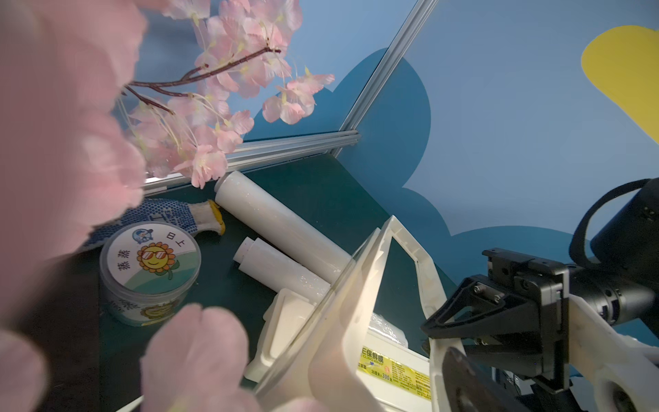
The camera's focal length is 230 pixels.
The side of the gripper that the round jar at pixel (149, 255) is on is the left.
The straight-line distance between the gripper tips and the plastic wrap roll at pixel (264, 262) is ten inches.
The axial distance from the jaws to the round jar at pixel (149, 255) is five inches.
